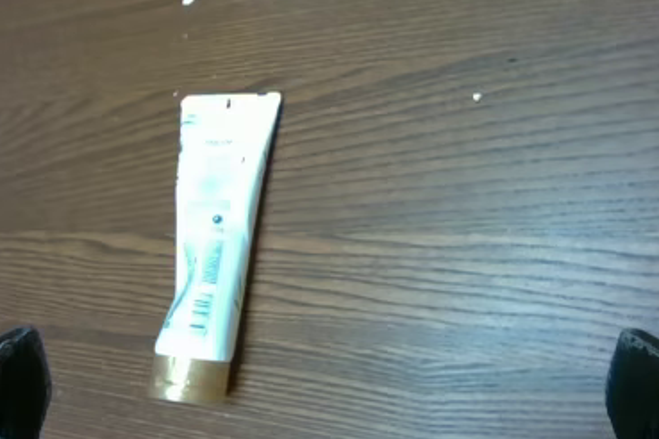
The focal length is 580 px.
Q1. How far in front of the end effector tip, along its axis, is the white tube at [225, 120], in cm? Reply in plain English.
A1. The forward offset of the white tube at [225, 120] from the gripper's fingertips along the gripper's axis is 32.4 centimeters.

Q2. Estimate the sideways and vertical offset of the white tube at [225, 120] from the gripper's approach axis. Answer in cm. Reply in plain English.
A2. The in-plane displacement from the gripper axis to the white tube at [225, 120] amounts to 7.5 centimeters left and 8.8 centimeters down.

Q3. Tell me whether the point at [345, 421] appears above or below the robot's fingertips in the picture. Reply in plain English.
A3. In the picture, the point at [345, 421] is below the robot's fingertips.

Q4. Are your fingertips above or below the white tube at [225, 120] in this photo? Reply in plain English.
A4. The fingertips appear below the white tube at [225, 120] in the photo.

